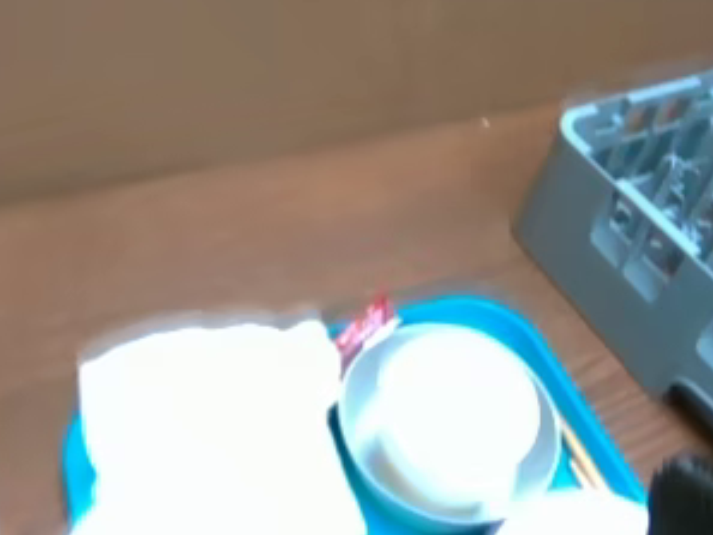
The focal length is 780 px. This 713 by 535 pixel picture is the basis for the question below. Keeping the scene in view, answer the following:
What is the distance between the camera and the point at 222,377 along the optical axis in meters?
0.444

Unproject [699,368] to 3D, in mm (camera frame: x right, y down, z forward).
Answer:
(198, 58, 479)

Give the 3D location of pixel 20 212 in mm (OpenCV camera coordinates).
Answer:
(-243, -39, 540)

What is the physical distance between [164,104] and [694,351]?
1.242ft

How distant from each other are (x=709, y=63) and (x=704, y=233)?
0.830 ft

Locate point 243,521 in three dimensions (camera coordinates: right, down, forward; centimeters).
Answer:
(-5.8, 12.9, 40.2)

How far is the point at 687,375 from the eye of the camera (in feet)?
1.594

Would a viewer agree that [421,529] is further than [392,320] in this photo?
No

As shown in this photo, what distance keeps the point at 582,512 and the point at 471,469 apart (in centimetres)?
6.9

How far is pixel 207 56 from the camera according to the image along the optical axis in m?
0.525

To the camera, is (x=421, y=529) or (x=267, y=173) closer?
(x=421, y=529)

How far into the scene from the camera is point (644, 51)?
0.713 meters

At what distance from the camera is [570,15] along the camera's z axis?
0.638 m

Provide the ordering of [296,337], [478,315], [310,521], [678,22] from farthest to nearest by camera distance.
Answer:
[678,22] > [478,315] > [296,337] > [310,521]

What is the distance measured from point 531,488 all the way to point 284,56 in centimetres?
32.9

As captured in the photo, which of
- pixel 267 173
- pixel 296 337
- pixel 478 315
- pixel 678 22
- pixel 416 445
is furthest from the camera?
pixel 678 22

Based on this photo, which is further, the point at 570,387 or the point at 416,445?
the point at 570,387

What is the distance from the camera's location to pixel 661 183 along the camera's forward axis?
2.011ft

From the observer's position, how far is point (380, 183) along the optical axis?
605 millimetres

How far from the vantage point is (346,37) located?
563 millimetres

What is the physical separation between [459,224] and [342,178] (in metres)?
0.096

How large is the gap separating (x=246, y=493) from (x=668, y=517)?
0.336 m

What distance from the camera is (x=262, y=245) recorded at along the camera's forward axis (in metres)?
0.551
